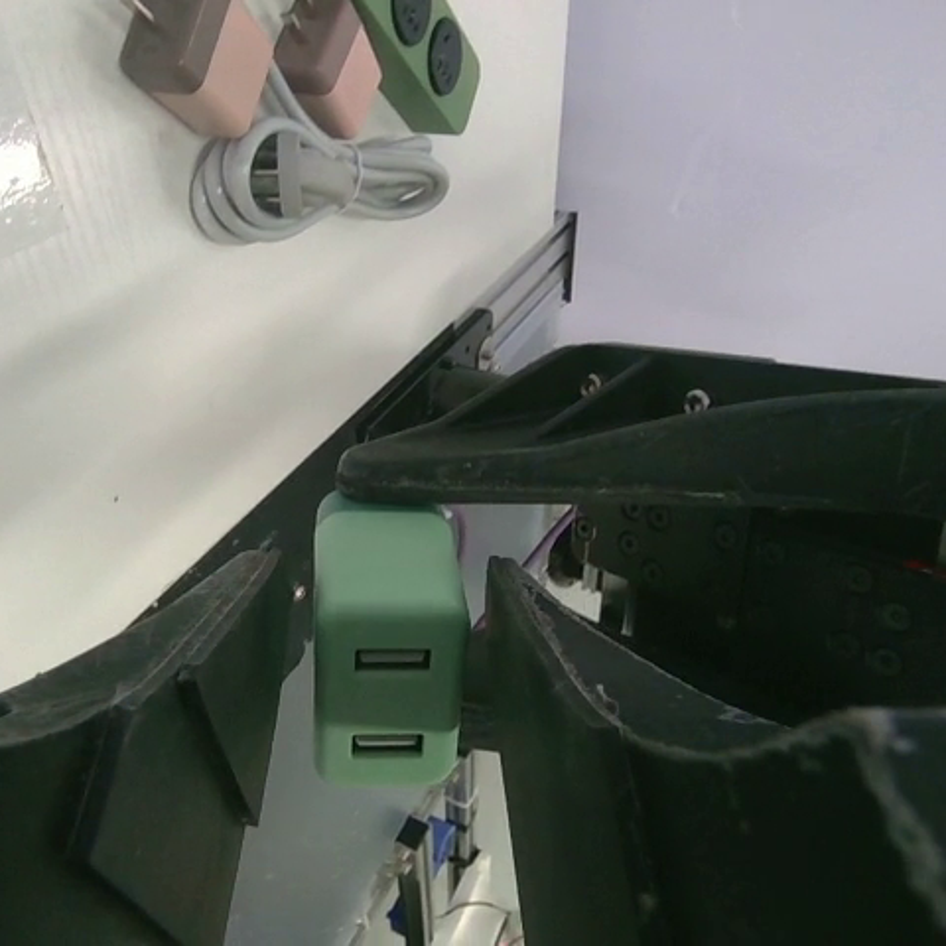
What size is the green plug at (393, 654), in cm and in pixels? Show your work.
Physical size ≈ 4.9 cm
Endpoints: (393, 509), (393, 783)
Size in the image = 783 - 509 = 274 px
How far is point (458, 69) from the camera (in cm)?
41.1
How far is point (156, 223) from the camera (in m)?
0.29
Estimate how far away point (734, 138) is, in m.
0.63
